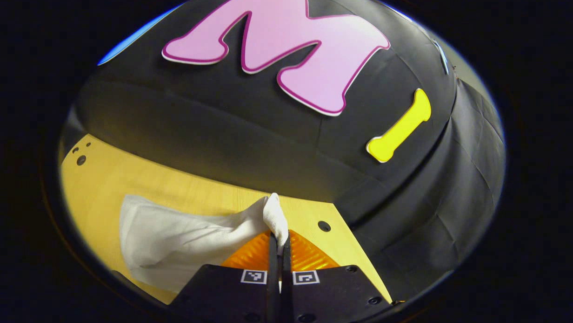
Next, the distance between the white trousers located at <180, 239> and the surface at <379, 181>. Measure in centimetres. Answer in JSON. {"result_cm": 65.5}
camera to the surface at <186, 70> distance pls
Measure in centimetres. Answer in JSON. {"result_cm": 15.6}
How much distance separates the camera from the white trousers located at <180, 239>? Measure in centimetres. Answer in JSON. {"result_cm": 16.2}
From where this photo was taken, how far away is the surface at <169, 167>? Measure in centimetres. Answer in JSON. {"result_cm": 30.2}
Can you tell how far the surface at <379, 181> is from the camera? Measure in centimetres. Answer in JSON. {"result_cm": 51.8}
